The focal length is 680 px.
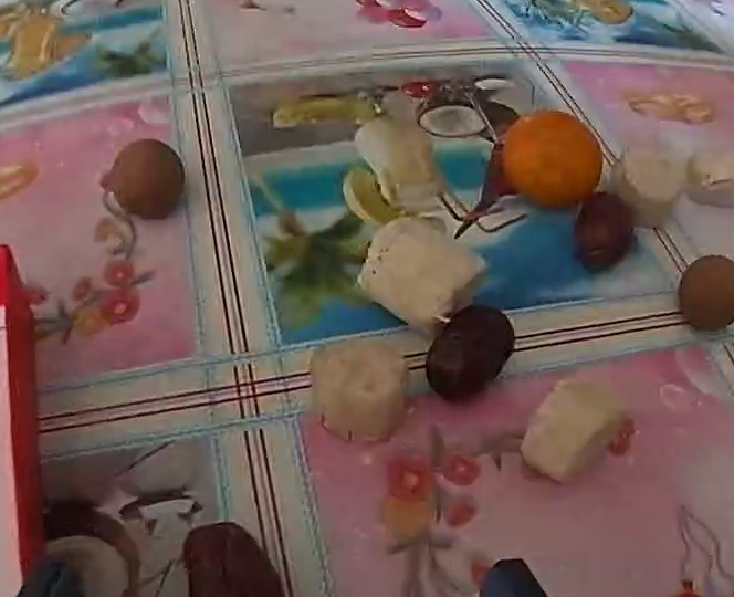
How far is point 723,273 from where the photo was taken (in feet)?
0.59

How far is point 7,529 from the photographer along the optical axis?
13.3 cm

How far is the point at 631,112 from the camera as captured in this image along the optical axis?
0.871 ft

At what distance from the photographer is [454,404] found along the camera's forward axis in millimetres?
169

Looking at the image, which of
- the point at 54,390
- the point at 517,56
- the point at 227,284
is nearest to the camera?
the point at 54,390

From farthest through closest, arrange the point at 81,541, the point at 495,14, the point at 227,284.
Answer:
the point at 495,14 > the point at 227,284 > the point at 81,541

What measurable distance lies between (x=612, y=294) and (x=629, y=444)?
0.05m

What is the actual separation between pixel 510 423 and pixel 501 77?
16.3 centimetres

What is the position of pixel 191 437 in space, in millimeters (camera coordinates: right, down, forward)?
(-42, 33, 158)

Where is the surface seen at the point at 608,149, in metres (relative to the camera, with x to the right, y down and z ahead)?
(0.093, -0.058, 0.245)

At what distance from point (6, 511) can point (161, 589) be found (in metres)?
0.04

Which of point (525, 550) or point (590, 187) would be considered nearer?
point (525, 550)

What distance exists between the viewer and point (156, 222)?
20.6 centimetres

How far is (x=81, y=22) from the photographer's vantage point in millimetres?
299

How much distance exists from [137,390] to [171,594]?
0.182 feet

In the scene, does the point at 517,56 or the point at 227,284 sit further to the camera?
the point at 517,56

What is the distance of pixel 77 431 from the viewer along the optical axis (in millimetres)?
157

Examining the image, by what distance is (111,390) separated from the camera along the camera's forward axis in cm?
16.5

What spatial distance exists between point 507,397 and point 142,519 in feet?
0.31

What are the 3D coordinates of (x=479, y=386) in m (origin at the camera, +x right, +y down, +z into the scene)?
(0.028, 0.021, 0.165)

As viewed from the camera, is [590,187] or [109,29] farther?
[109,29]

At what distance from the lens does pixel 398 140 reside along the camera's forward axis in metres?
0.24

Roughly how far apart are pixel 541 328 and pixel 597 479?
4.6 centimetres
